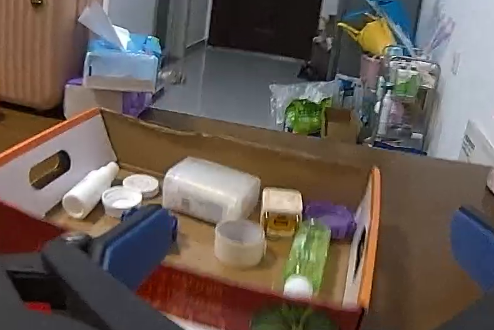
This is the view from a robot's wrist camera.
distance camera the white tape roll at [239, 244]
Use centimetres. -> about 37.3 centimetres
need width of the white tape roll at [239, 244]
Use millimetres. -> about 44 millimetres
